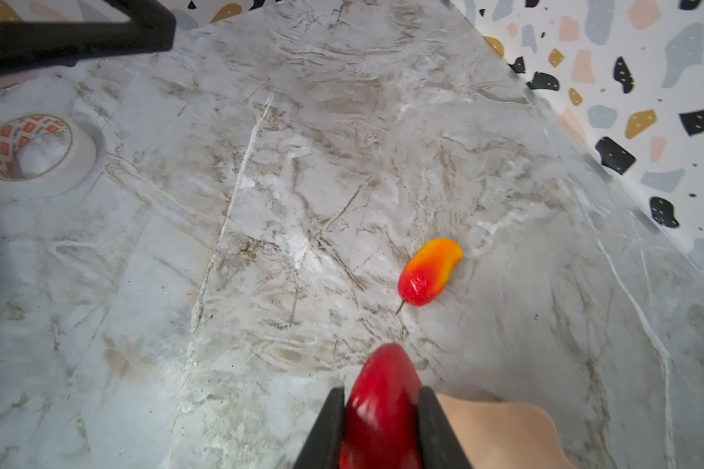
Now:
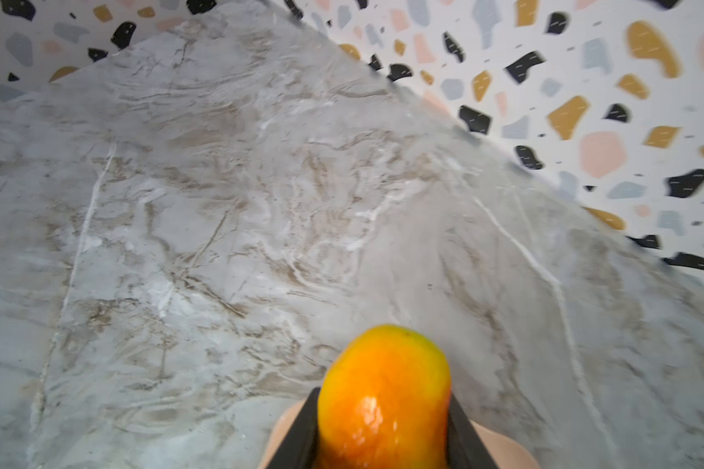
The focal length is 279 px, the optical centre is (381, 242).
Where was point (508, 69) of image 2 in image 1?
[682, 116]
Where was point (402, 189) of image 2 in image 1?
[526, 210]
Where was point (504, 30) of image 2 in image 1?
[699, 74]
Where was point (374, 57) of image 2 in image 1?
[520, 60]
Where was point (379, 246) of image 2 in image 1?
[494, 261]
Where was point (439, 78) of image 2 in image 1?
[589, 102]
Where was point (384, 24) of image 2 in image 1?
[547, 30]
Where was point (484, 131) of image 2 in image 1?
[620, 170]
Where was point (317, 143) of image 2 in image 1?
[450, 139]
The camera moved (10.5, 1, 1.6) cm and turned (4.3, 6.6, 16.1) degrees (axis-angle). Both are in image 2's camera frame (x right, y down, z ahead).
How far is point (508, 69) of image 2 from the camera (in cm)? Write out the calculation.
Match in image 1: (682, 116)
Lens distortion: small, but non-square pixels can throw off triangulation
Depth by eye ≈ 36.9 cm
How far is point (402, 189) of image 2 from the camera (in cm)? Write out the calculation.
Match in image 1: (526, 210)
Lens distortion: small
Without the rotation = (526, 210) rotated by (-4.3, -6.6, -16.1) degrees = (476, 200)
Shift in x = 476 - 402 = 74 px
Pixels from centre = 476 - 381 = 95 px
Depth = (focal length × move right - pixels from centre × move ahead) / shift = (279 × 10.5 - 95 × 1.6) / 74 = (2929.5 - 152) / 74 = 2777.5 / 74 = 37.5 cm
